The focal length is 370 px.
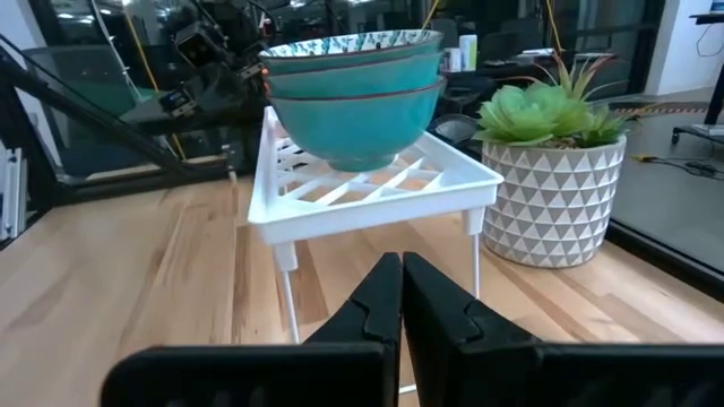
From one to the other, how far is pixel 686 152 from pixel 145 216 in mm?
3606

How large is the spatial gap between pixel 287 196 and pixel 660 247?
0.376 meters

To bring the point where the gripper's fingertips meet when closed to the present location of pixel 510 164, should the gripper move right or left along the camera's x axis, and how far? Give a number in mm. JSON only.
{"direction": "right", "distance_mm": 125}

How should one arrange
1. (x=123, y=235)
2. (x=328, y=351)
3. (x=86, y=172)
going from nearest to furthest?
(x=328, y=351), (x=123, y=235), (x=86, y=172)

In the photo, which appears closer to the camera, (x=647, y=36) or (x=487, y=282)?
(x=487, y=282)

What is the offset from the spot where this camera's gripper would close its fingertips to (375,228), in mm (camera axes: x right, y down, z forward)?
(0, 14, 374)

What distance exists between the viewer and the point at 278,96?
21.3cm

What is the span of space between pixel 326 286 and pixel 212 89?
1.010 ft

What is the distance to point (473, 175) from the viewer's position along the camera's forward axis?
0.220m

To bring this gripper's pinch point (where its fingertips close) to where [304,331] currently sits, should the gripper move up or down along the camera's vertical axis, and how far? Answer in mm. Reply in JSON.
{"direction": "down", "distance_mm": 94}

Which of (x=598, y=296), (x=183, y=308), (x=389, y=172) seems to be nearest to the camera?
(x=389, y=172)

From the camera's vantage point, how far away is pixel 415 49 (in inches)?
7.68

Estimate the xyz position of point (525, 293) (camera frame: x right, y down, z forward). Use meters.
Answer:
(0.149, 0.084, 0.345)

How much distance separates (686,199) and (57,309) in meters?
2.863

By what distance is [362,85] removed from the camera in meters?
0.191

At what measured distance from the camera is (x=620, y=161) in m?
0.340

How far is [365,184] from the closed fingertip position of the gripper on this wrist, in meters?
0.125

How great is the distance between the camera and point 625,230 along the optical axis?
396mm

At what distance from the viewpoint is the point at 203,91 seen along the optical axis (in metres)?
0.486

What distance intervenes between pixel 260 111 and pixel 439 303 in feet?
2.201

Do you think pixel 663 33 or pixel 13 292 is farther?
pixel 663 33

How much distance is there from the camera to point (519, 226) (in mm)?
364

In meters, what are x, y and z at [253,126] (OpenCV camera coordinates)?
(-0.213, -0.147, 0.690)

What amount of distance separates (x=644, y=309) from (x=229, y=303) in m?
0.382

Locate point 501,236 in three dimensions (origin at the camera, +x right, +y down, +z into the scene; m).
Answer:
(0.141, 0.034, 0.383)

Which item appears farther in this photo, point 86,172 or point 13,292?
point 86,172

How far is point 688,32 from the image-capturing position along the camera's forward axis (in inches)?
152.64
